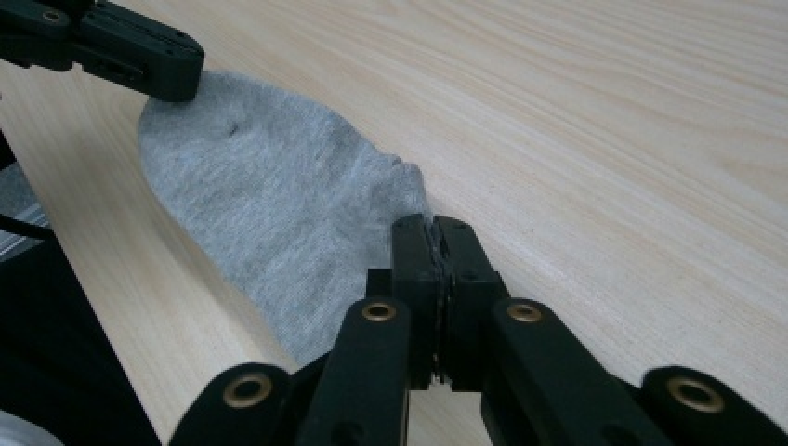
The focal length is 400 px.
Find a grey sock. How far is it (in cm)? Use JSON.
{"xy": [277, 186], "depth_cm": 16.1}
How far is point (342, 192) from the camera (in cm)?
14.8
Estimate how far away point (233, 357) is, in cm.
16.7
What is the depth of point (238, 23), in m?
0.29
